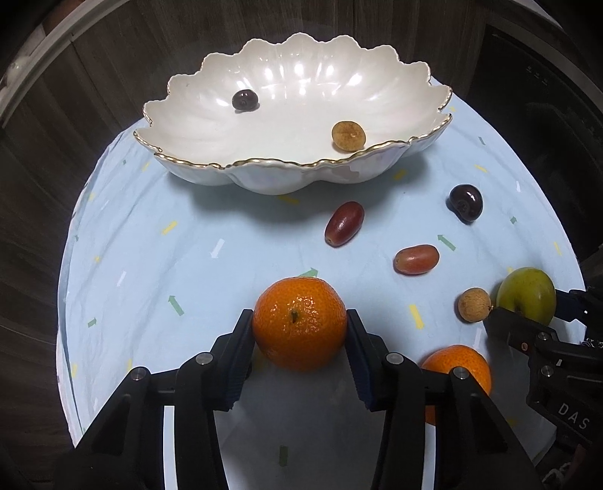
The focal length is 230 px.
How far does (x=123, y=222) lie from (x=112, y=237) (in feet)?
0.06

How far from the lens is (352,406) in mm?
106

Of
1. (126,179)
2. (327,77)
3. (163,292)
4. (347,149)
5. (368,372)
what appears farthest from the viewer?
(327,77)

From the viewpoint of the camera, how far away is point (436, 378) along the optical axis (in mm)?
64

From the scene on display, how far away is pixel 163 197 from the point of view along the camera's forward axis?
0.18 m

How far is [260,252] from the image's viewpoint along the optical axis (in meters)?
0.15

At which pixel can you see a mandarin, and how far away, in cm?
(300, 322), 9.4 cm

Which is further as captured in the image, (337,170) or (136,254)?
(136,254)

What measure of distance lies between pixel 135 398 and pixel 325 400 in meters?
0.10

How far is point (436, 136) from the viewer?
4.57 inches

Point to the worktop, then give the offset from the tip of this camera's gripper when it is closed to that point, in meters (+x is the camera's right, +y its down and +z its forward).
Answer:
(158,264), offset (-0.107, -0.029, 0.024)

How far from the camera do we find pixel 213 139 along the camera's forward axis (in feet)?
0.66

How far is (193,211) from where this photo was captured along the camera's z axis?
17.3 centimetres

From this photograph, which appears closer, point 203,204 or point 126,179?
point 203,204

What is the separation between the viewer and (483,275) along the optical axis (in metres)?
0.13

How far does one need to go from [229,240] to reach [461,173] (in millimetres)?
208

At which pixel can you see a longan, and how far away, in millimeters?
(348, 136), 162 millimeters

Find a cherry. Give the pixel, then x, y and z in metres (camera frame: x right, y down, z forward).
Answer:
[244,100], at (-0.060, -0.172, 0.209)

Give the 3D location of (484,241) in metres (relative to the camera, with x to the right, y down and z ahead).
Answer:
(0.145, -0.012, 0.137)

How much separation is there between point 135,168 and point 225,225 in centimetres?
17.2

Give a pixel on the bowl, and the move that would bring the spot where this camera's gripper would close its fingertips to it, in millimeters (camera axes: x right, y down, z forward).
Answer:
(196, 173), offset (-60, -83, -10)

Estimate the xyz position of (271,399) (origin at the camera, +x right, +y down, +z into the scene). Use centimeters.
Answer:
(-1.5, 8.1, 11.3)
